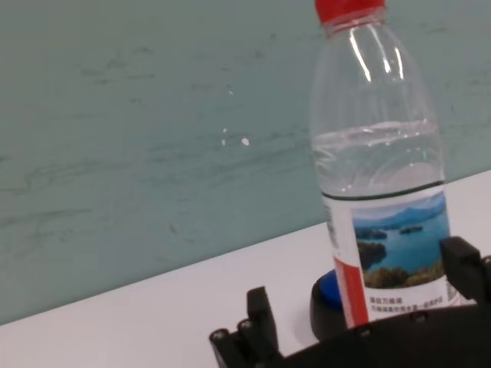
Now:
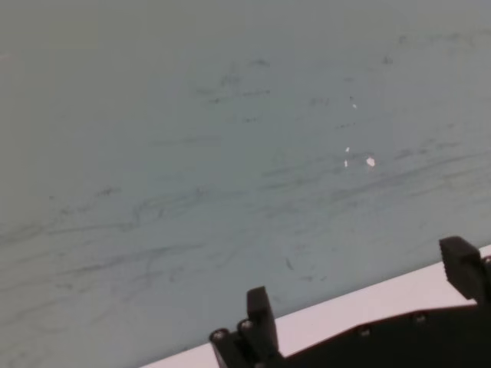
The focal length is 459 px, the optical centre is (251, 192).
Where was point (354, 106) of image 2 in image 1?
[230, 93]
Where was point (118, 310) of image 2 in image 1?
[11, 266]
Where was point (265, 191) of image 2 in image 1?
[149, 164]
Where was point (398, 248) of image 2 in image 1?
[269, 216]
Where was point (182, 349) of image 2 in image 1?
[73, 301]
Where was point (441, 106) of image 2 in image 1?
[306, 96]
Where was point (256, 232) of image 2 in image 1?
[142, 200]
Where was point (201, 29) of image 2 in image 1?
[89, 18]
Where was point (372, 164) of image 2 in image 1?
[247, 144]
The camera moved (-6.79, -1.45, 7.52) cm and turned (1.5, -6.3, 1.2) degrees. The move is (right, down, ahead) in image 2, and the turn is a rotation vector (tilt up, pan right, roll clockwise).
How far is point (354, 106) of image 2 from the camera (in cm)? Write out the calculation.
Same point in image 1: (230, 93)
Lens distortion: small
Without the rotation = (230, 93) rotated by (-1.5, 6.3, -1.2) degrees = (279, 105)
Disparity in x = 279 − 354 = -75 px
Pixels from centre = 279 − 251 = 28 px
Depth = (focal length × move right − pixels from centre × move ahead) ÷ disparity = (459 × (-6.79) − 28 × 7.52) ÷ (-75) = (-3116.61 − 210.56) ÷ (-75) = -3327.17 ÷ (-75) = 44.4 cm
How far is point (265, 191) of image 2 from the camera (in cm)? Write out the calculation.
Same point in image 1: (149, 164)
Lens distortion: small
Without the rotation = (149, 164) rotated by (-1.5, 6.3, -1.2) degrees = (201, 178)
Disparity in x = 201 − 265 = -64 px
Pixels from centre = 201 − 251 = -50 px
Depth = (focal length × move right − pixels from centre × move ahead) ÷ disparity = (459 × (-6.79) − (-50) × 7.52) ÷ (-64) = (-3116.61 − (-376)) ÷ (-64) = -2740.61 ÷ (-64) = 42.8 cm
